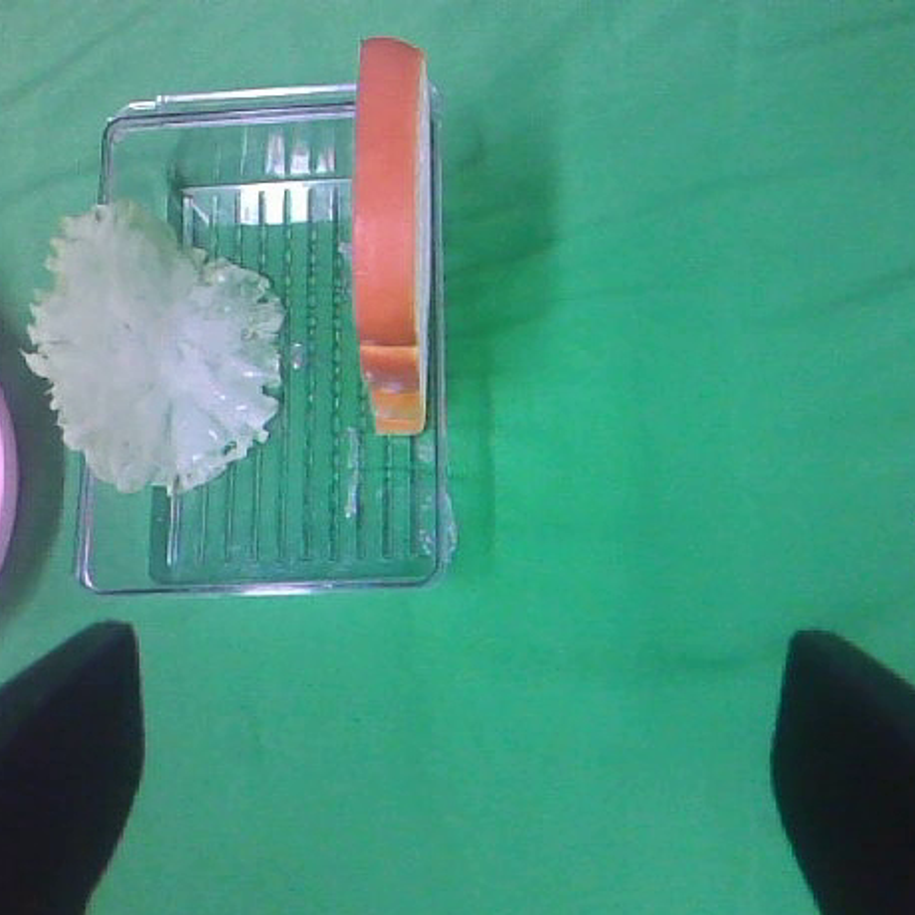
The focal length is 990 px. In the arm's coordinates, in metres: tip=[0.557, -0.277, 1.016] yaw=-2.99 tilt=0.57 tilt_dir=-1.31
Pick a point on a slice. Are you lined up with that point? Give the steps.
Slice: at (394, 150)
Spot straight below the gripper: (491, 665)
Offset right in the image: about -0.026 m
Offset up in the image: about 0.146 m
Image right, in the arm's axes = (cos(yaw), sin(yaw)) = (cos(-2.99), sin(-2.99)) = (-0.989, -0.151)
Image up, in the arm's axes = (-sin(yaw), cos(yaw)) = (0.151, -0.989)
Move = offset right * image right + offset up * image up = -0.026 * (-0.989, -0.151) + 0.146 * (0.151, -0.989) = (0.048, -0.140) m
Goal = tip + move = (0.557, -0.277) + (0.048, -0.140) = (0.605, -0.417) m
Distance to move = sqrt(0.048^2 + (-0.140)^2) = 0.148 m
Lined up (within 0.02 m)? 0.148 >= 0.02, so no
